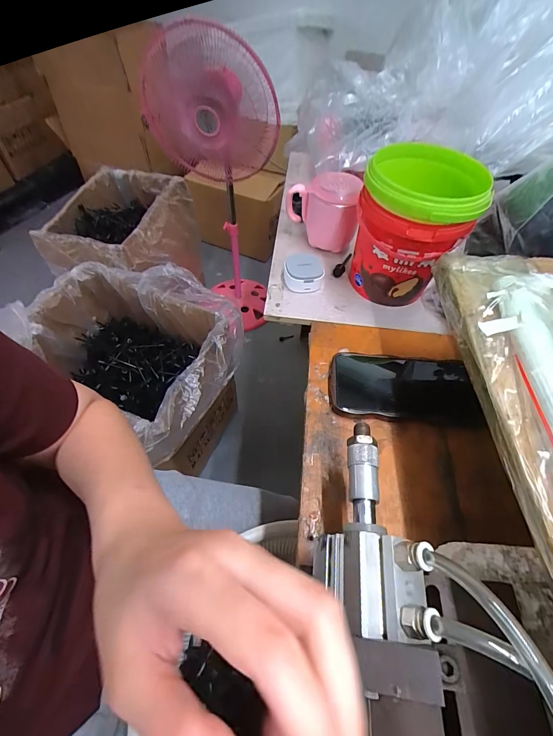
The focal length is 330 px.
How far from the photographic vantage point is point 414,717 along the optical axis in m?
0.193

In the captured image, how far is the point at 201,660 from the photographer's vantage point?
41.9 centimetres

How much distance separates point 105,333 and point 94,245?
0.823 ft

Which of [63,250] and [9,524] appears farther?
[63,250]

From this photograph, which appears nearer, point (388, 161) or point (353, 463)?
point (353, 463)

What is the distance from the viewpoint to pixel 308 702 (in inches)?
3.73

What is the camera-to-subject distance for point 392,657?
16.0cm

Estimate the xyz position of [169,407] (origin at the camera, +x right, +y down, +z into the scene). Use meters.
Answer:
(-0.207, 0.076, 0.634)

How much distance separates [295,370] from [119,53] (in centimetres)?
130.7

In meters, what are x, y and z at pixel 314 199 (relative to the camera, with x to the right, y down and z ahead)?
(0.053, -0.236, 0.457)

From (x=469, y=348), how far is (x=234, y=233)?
1099 mm

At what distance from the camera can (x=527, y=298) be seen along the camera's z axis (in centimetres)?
24.4

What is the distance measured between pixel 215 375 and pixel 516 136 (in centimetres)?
61.6

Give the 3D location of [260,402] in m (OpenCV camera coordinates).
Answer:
(-0.063, 0.134, 1.260)

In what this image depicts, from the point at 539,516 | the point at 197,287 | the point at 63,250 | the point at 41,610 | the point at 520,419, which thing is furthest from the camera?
the point at 63,250

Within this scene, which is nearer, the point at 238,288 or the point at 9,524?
the point at 9,524

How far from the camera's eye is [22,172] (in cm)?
180.7

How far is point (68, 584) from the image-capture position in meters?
0.296

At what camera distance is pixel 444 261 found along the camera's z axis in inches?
11.90

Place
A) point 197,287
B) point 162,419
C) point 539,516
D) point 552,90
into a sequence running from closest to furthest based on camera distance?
point 539,516 < point 552,90 < point 162,419 < point 197,287

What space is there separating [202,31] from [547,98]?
0.722 meters

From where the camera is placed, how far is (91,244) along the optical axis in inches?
36.91
